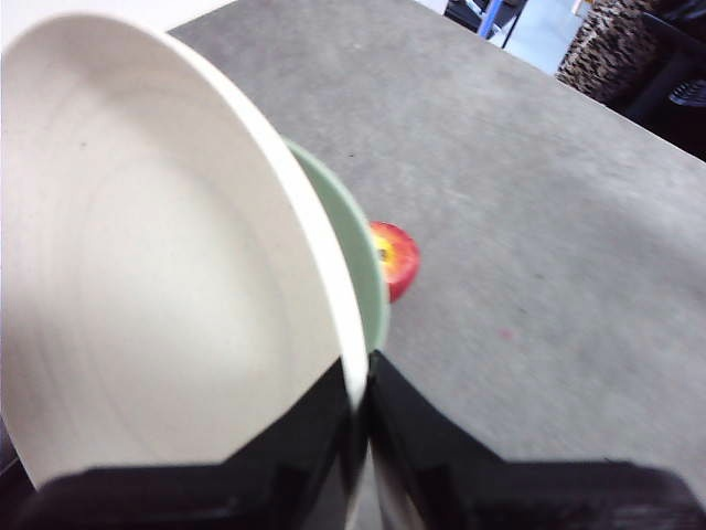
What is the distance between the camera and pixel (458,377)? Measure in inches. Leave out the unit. 17.1
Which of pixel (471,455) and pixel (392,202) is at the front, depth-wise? pixel (471,455)
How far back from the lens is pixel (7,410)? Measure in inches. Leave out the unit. 8.6
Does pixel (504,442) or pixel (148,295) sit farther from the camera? pixel (504,442)
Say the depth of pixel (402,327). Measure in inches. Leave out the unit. 17.8
